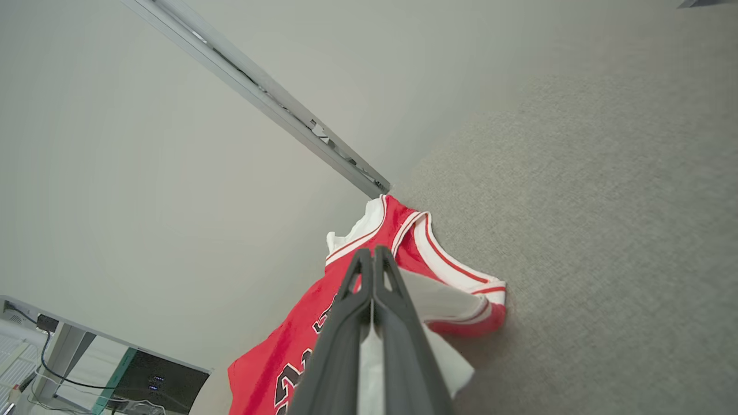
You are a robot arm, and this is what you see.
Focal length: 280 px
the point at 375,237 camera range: 38.6 centimetres
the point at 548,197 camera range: 22.6 centimetres
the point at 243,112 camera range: 66.1 centimetres
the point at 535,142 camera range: 27.3 centimetres
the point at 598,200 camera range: 19.5 centimetres
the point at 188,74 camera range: 60.9 centimetres
